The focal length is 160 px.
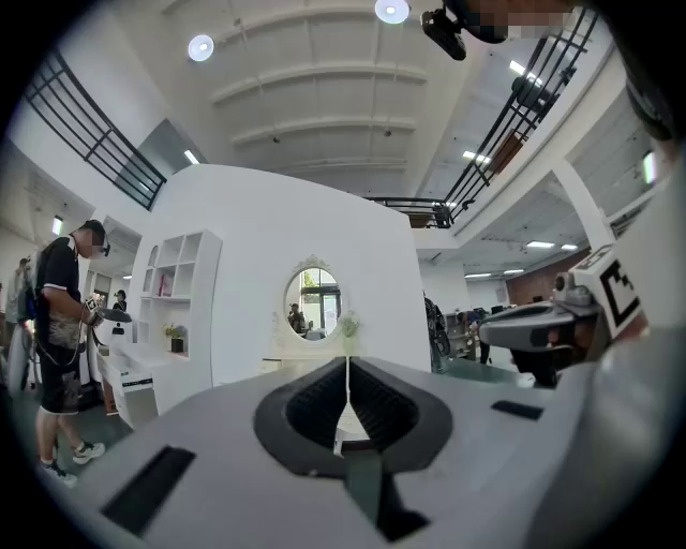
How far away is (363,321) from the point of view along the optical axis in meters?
1.167

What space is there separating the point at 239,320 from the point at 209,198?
1.685 metres

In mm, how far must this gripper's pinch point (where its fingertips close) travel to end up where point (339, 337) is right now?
1069

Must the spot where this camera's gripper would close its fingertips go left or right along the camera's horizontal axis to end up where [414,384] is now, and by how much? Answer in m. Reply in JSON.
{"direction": "right", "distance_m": 0.023}

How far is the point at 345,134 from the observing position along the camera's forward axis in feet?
12.855

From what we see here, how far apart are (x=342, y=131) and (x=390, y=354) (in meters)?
5.561

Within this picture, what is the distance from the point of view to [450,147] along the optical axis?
11.517 feet

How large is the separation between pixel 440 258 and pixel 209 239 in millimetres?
4436

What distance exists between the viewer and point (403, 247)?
134.1 cm

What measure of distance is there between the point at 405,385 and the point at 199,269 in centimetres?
166.1

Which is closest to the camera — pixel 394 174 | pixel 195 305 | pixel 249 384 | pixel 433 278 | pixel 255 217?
pixel 249 384

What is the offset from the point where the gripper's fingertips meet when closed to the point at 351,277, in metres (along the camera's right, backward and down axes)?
(0.037, -1.157, -0.038)

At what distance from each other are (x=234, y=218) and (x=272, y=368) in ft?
5.090

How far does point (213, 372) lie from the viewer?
1.047 meters

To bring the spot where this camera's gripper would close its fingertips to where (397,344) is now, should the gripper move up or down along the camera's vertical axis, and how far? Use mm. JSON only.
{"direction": "down", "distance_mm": 459}

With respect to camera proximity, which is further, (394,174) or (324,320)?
(394,174)

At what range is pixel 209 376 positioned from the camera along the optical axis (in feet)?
3.330

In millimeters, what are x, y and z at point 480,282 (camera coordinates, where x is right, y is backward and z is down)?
(4275, -4229, 229)

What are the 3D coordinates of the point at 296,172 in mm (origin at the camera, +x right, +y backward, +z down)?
(-1719, -4979, -3630)

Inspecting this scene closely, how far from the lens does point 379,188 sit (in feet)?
18.906

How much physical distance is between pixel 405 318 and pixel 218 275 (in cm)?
171.5

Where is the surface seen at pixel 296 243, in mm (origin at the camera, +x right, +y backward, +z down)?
(-431, -1373, -276)

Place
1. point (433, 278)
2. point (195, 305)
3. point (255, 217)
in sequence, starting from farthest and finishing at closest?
point (433, 278) > point (255, 217) > point (195, 305)

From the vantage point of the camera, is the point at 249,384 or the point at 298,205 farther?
the point at 298,205

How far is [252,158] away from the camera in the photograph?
13.717 feet

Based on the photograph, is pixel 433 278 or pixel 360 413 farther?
pixel 433 278

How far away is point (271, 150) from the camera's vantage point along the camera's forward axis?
4.098 m
